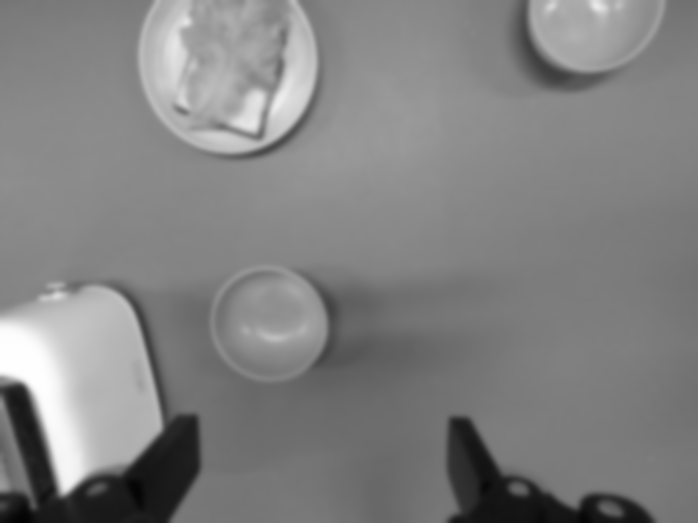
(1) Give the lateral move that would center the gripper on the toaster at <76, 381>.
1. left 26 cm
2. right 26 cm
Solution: 1
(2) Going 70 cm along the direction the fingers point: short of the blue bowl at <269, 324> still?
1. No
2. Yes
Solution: 1
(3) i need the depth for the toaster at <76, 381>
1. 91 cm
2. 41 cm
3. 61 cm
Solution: 2
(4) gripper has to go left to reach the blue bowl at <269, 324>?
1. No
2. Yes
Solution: 2
